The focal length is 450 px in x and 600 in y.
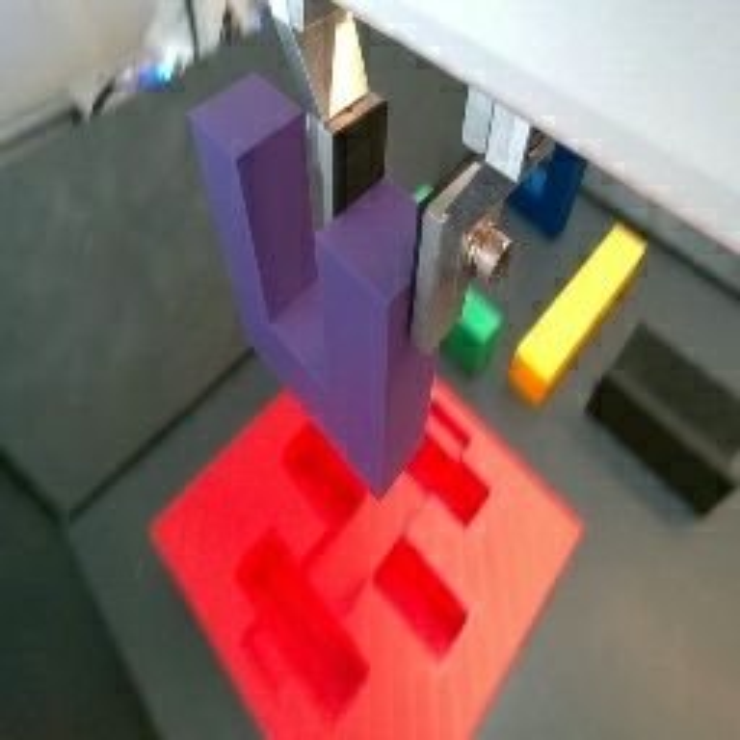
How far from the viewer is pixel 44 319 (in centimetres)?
37.6

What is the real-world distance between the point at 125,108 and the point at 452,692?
43.8cm

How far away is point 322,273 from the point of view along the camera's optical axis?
14.8 cm

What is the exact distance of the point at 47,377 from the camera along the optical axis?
1.243 ft

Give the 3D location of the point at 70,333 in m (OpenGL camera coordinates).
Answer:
(-0.250, 0.025, -0.386)

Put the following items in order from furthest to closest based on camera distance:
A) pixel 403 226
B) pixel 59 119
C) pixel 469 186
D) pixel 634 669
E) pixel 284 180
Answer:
pixel 59 119
pixel 634 669
pixel 284 180
pixel 403 226
pixel 469 186

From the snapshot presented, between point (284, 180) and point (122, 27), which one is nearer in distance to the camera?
point (284, 180)

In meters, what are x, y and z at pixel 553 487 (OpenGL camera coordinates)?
(0.175, -0.078, -0.409)

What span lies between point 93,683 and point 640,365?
20.14 inches

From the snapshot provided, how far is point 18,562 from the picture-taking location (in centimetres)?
31.4

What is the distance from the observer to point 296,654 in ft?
1.109

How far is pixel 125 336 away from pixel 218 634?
0.223 metres

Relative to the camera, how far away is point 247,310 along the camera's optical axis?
0.745ft

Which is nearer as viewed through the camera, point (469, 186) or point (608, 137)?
point (608, 137)

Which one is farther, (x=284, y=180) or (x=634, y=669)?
(x=634, y=669)

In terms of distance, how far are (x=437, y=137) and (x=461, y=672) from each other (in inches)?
18.94

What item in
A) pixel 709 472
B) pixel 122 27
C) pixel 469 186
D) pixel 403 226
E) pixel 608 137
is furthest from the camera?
pixel 122 27

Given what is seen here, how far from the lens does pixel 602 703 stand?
33.2cm

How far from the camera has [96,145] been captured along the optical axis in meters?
0.388

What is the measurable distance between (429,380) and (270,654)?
20.9cm

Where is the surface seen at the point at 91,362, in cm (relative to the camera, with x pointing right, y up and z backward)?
(-23.7, 0.7, -39.5)

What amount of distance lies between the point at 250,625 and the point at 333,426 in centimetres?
16.0

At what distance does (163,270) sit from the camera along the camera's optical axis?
42.2 cm
